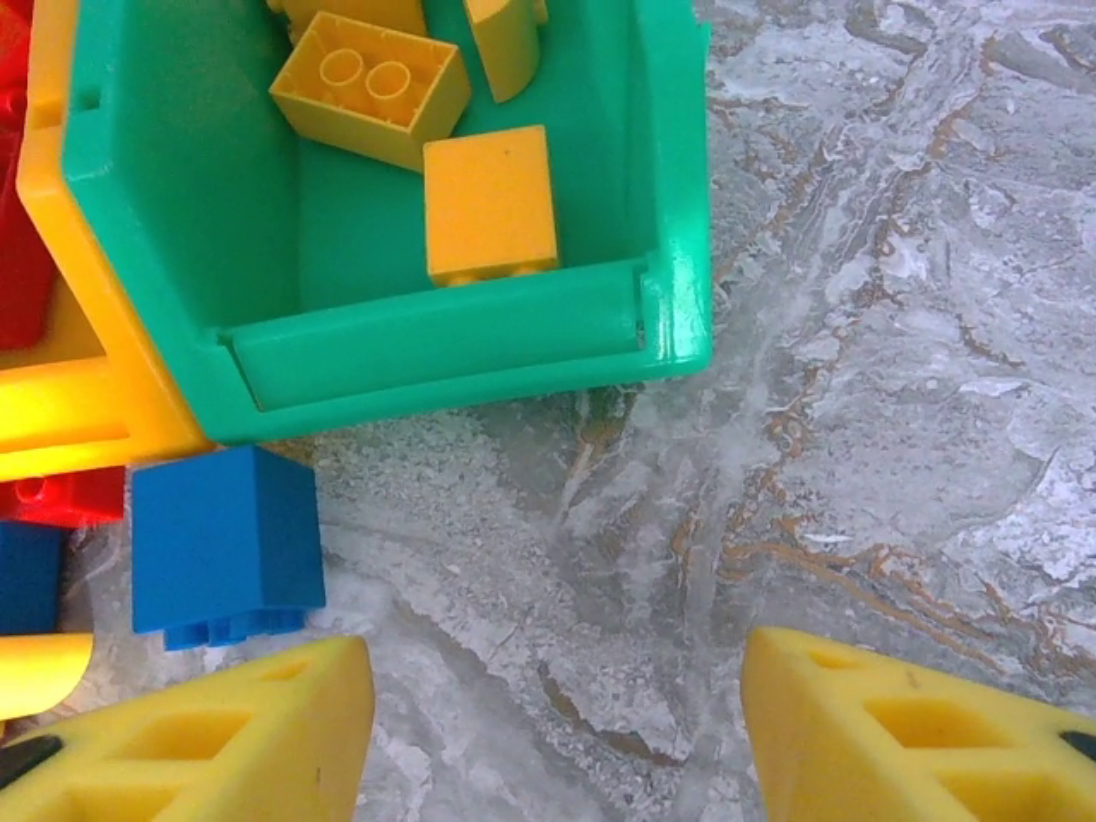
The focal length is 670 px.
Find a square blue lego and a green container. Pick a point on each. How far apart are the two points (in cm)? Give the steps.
Square blue lego: at (226, 523), depth ≈ 15.3 cm
Green container: at (264, 247), depth ≈ 18.0 cm
Gap in the image plane ≈ 7.0 cm
Depth gap = 18.0 - 15.3 = 2.7 cm
Total distance = sqrt(gap in the image plane^2 + depth gap^2) = sqrt(7.0^2 + 2.7^2) = 7.5 cm
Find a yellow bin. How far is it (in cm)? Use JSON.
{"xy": [89, 401], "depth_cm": 15.5}
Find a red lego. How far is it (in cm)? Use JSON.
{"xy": [86, 497], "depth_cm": 17.9}
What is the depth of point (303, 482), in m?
0.180
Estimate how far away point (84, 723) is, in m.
0.067
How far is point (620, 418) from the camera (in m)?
0.180
